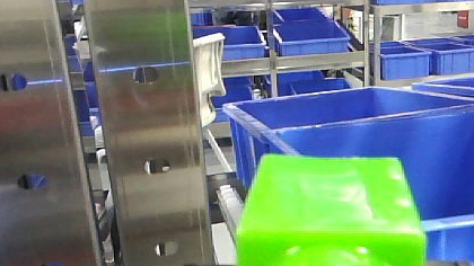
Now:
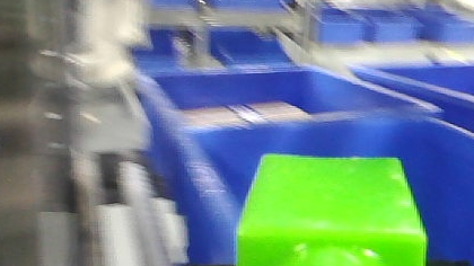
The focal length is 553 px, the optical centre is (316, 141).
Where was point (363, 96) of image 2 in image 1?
[425, 102]
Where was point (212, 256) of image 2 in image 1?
hidden
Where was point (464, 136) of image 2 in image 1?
out of view
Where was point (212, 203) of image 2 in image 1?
hidden
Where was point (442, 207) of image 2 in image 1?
out of view
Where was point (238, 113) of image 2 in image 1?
hidden
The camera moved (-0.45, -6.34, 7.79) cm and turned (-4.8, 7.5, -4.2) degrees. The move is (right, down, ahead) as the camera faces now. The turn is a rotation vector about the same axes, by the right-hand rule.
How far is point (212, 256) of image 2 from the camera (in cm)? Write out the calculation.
In image 1: hidden, so can't triangulate
Depth by eye ≈ 45.6 cm
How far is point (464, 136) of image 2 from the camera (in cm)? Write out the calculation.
In image 1: out of view, so can't triangulate
Depth by eye ≈ 62.3 cm
